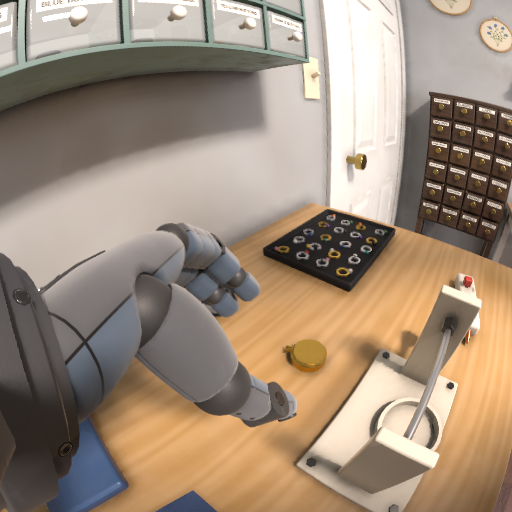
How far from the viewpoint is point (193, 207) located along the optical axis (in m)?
0.430

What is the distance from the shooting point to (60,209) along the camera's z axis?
26.7cm

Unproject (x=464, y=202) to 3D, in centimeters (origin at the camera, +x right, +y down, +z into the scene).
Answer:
(110.4, -28.3, 103.6)

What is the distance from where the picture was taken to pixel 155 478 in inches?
6.49

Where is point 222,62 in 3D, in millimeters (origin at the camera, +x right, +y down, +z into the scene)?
(-48, -278, 297)

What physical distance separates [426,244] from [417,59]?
4.486 feet

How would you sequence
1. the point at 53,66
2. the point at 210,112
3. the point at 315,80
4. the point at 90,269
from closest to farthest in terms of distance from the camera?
the point at 90,269
the point at 53,66
the point at 210,112
the point at 315,80

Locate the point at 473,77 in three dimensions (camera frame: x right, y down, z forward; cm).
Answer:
(119.9, -98.4, 81.0)

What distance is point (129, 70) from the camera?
0.234 metres

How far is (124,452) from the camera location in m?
0.184

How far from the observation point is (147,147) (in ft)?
1.086

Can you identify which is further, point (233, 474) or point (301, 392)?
point (301, 392)

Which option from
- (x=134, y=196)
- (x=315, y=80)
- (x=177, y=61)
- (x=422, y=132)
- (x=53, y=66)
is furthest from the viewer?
(x=422, y=132)

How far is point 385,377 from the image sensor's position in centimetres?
23.6

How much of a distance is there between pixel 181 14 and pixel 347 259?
43.2cm

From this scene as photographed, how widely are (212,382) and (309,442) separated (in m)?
0.195

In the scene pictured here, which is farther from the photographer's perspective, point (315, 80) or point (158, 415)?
point (315, 80)

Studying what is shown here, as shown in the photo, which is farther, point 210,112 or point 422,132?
point 422,132

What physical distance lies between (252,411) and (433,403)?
0.776 ft

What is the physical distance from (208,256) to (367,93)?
3.096 ft

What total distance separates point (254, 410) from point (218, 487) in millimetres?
167

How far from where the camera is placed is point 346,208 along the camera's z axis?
881mm

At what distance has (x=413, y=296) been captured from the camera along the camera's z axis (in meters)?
0.347
